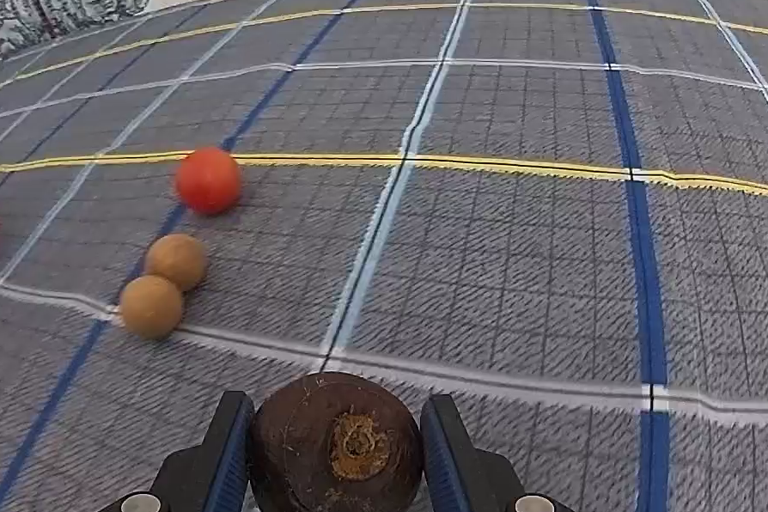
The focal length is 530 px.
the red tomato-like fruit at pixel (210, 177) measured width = 0.03 meters
